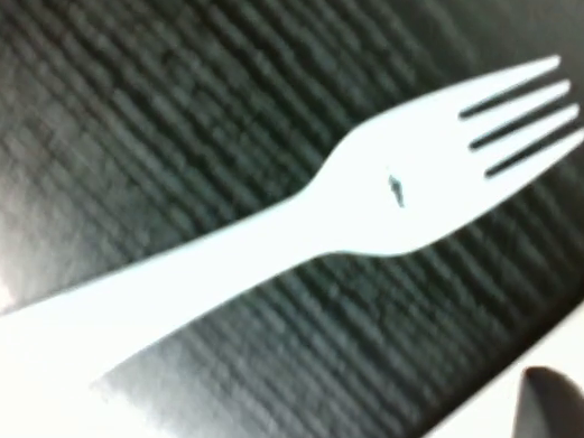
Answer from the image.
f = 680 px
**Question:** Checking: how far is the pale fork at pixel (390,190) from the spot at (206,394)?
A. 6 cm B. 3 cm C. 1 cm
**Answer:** A.

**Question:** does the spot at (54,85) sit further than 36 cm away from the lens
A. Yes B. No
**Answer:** B.

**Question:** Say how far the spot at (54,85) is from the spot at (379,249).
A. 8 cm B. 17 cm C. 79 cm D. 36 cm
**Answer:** A.

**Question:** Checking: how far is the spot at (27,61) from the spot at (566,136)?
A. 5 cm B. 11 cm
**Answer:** B.

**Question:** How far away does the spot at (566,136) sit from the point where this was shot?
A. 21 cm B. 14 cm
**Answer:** B.

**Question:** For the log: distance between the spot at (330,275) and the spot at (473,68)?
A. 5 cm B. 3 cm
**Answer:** A.

